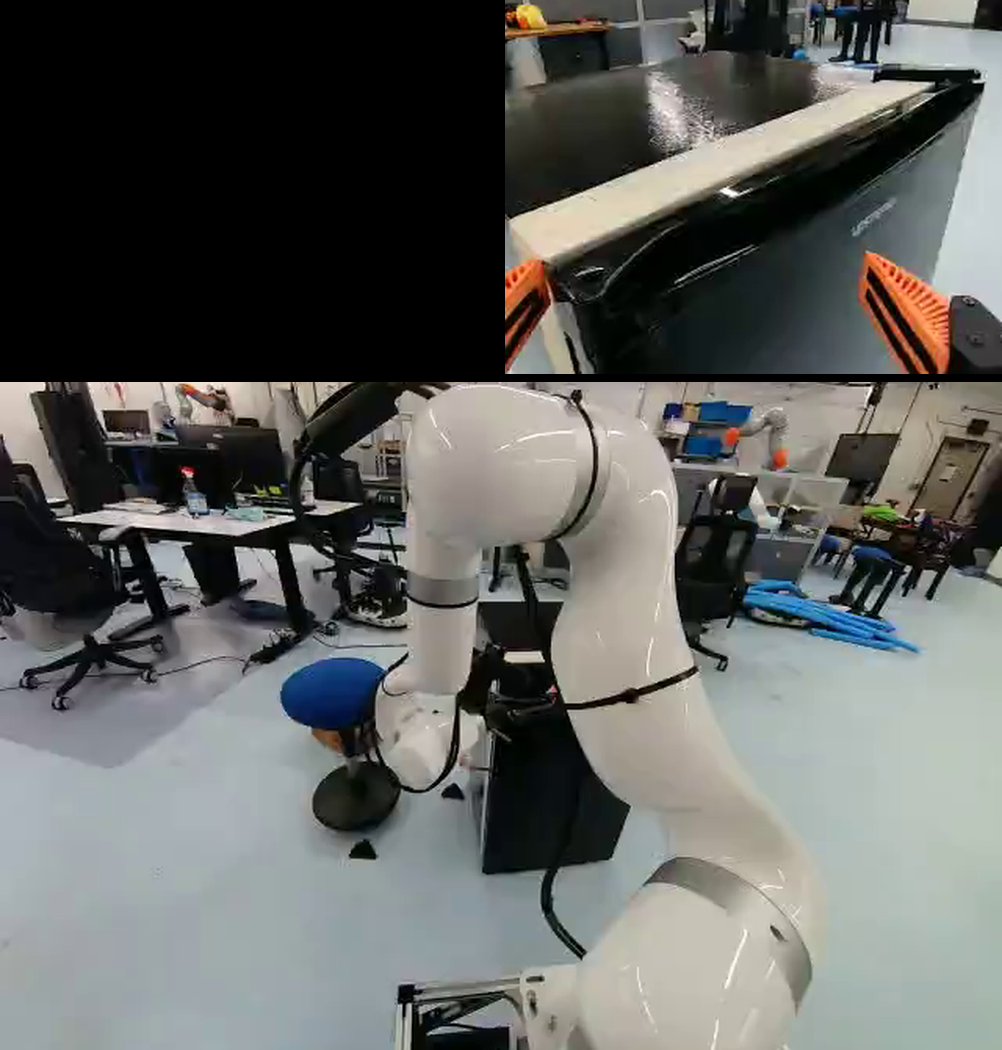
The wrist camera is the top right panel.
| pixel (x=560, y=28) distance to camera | 95.5in |
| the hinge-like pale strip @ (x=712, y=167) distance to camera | 9.2in |
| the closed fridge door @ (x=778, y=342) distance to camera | 10.1in |
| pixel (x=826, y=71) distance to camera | 19.4in |
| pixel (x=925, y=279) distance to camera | 20.4in |
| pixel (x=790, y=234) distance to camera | 9.0in |
